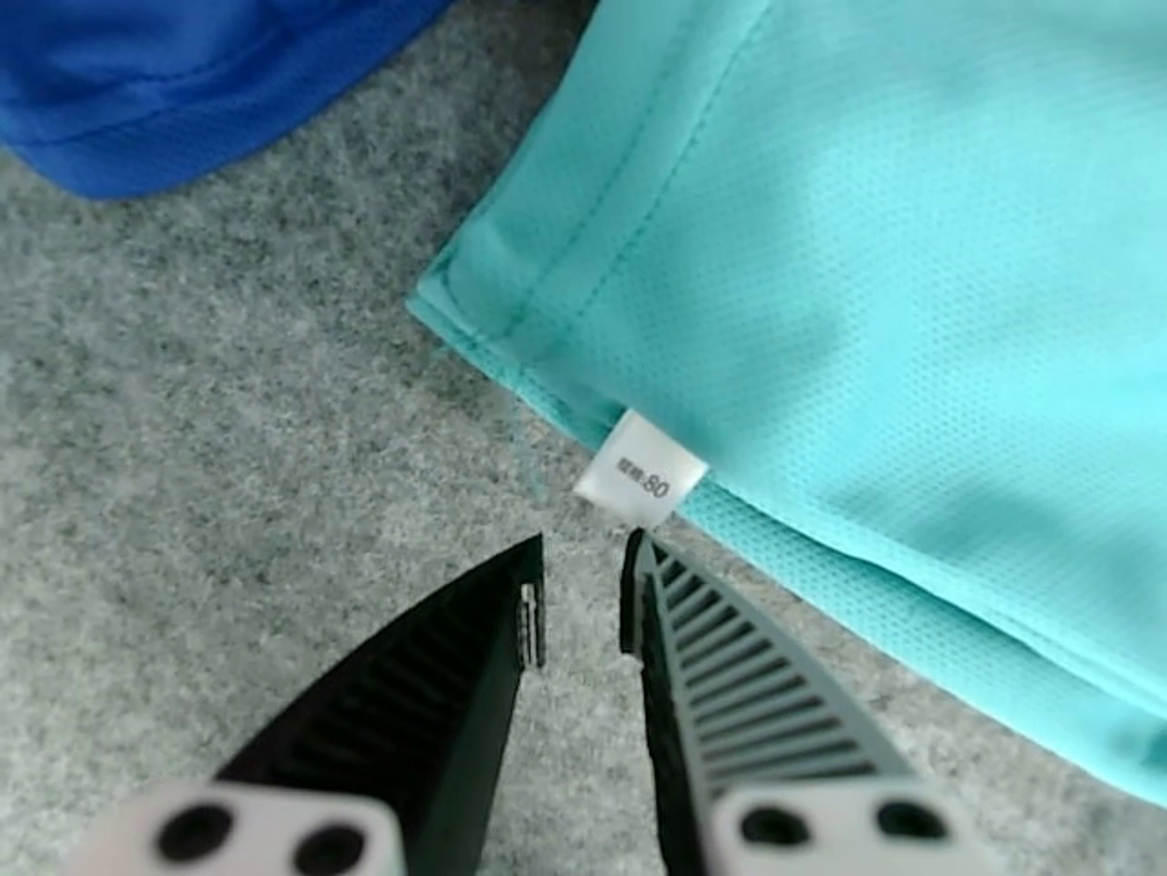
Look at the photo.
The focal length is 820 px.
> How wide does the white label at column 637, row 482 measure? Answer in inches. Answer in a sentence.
The estimated width of the white label at column 637, row 482 is 0.6 in.
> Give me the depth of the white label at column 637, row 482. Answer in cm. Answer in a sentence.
Measured from the camera, the white label at column 637, row 482 is 13.0 cm away.
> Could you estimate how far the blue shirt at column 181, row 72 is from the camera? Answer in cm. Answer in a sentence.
Looking through the camera, the blue shirt at column 181, row 72 is about 11.6 cm away.
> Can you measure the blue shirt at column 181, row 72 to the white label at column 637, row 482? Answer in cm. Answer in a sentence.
In the real scene, the blue shirt at column 181, row 72 and the white label at column 637, row 482 are separated by 8.8 cm, point to point.
